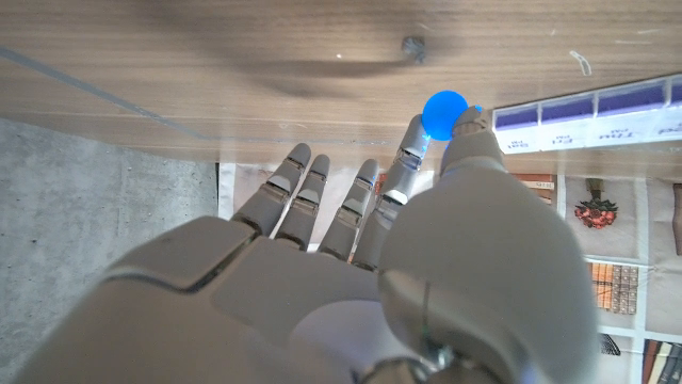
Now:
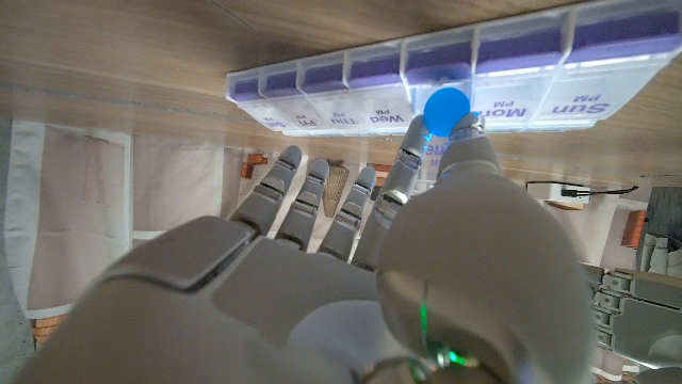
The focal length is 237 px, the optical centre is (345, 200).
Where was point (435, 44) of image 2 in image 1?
out of view
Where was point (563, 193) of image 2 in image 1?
out of view
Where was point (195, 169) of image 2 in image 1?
[337, 190]
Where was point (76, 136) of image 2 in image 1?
[254, 171]
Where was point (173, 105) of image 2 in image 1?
[383, 139]
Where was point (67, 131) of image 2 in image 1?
[249, 168]
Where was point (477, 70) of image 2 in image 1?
out of view
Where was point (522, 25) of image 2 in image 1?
out of view
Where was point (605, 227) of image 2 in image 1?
out of view
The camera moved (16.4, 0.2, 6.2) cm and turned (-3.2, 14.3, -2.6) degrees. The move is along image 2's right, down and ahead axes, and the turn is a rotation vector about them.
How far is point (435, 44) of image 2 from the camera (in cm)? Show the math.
In image 1: out of view, so can't triangulate
Depth ≈ 11.1 cm
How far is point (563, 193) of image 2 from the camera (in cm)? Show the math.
In image 1: out of view, so can't triangulate
Depth ≈ 64.1 cm
